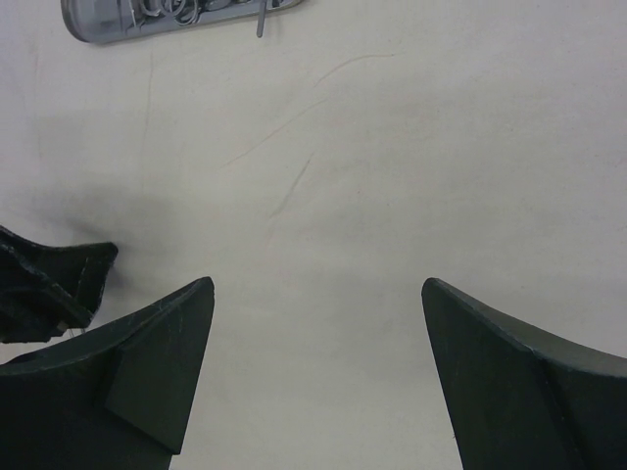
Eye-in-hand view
### Could you figure out which of the surface at (565, 171) and the surface at (259, 352) is farther away? Return JSON.
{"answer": "surface at (259, 352)"}

### Depth of the surface at (428, 34) from the viewer? Use cm. Return JSON.
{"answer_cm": 23.1}

### What is the distance between the camera and the surface at (283, 412)? Use cm. Return JSON.
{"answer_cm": 30.4}

### Are the camera and the surface at (505, 28) separated by more than 10 centimetres? Return JSON.
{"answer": true}

### How far is it from the surface at (243, 53) over to the surface at (505, 28)? Use cm. Return JSON.
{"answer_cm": 17.4}

### The surface at (259, 352) is how far from the surface at (283, 412)? Use cm. Return JSON.
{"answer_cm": 5.2}

### How far apart are the surface at (428, 34) and the surface at (565, 171) in real space, point to point? Use cm. Return JSON.
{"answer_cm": 11.3}

